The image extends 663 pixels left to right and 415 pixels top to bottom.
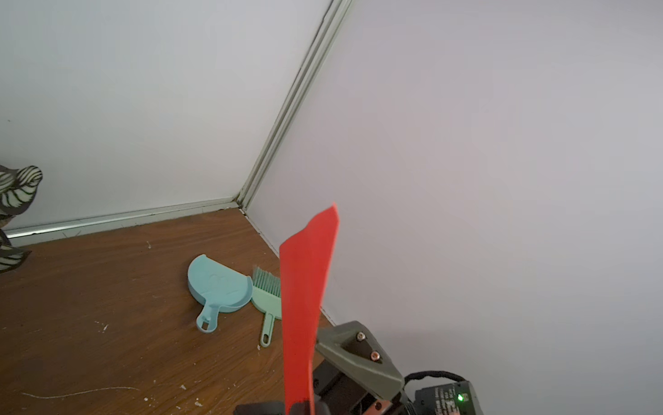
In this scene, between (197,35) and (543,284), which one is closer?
(197,35)

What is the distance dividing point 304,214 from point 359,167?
19.6cm

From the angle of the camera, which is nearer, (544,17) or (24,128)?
(24,128)

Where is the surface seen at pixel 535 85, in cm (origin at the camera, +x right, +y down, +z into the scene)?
(33.3, -18.5, 55.6)

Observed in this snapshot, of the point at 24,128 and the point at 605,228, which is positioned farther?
the point at 605,228

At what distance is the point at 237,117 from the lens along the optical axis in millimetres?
706

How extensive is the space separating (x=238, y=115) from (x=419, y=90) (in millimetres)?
392

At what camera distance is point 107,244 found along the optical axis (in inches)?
22.02

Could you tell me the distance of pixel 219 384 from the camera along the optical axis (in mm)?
502

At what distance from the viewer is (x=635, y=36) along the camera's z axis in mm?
496

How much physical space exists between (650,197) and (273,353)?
0.671 m

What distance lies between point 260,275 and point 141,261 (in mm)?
259

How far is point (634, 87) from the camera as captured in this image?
500 mm

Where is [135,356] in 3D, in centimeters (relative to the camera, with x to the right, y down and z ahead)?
(-32.1, 22.7, 45.5)

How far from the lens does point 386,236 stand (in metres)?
0.712

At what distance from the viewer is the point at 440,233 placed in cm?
65.4

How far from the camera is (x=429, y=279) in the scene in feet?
2.210

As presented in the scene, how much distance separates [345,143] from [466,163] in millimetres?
261

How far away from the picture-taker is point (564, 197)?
550 mm

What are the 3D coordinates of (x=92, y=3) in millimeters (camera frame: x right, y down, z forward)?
(-310, -246, 391)

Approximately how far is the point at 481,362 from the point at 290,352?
66.8 cm

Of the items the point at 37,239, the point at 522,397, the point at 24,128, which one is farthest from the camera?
the point at 522,397

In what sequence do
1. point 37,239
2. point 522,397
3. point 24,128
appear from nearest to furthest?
point 24,128, point 37,239, point 522,397
